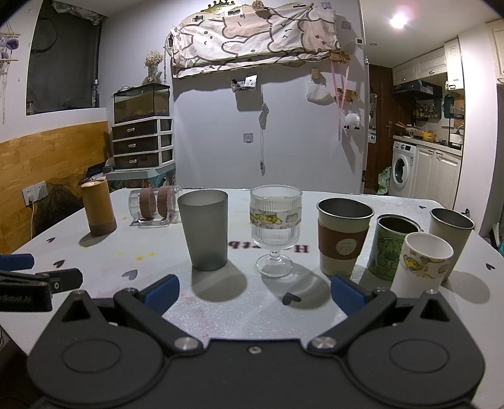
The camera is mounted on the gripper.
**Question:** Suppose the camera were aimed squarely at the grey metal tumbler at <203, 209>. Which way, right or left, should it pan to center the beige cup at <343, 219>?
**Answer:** Right.

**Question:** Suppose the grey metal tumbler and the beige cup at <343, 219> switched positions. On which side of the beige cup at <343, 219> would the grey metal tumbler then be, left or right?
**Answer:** Right.

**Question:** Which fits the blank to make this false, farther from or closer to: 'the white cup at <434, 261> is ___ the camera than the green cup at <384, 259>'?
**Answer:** Farther from.

